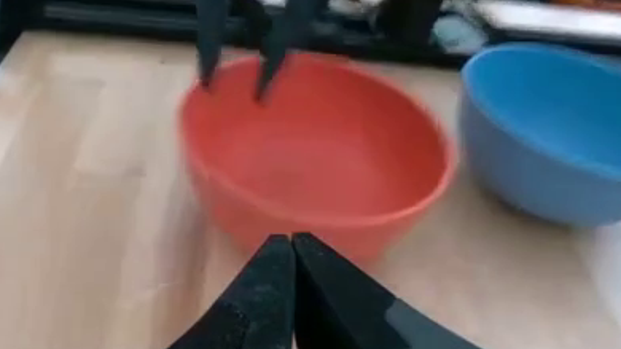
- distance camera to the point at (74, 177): 31.0 cm
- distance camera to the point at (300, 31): 19.5 cm
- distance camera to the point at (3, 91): 36.1 cm
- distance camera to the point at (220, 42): 19.0 cm
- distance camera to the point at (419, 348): 6.3 cm
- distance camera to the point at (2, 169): 30.2 cm
